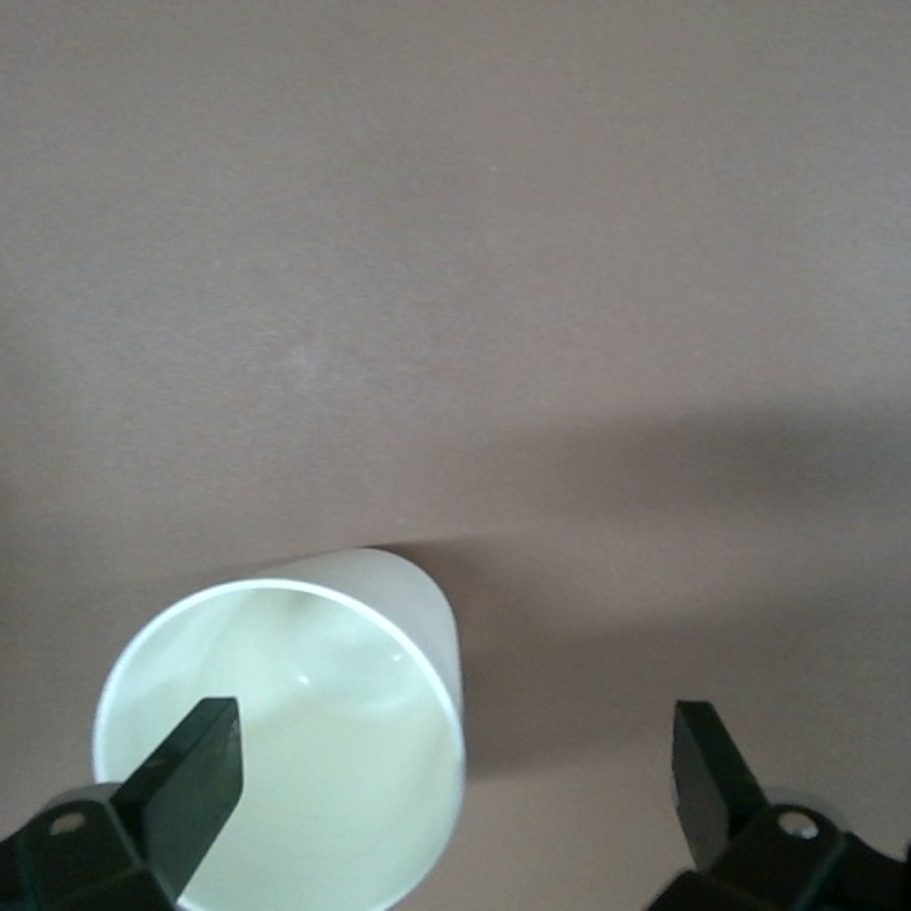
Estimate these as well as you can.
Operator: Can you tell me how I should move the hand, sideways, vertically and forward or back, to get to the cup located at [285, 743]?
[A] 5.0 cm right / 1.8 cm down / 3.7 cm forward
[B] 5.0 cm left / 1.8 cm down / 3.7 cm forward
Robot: B
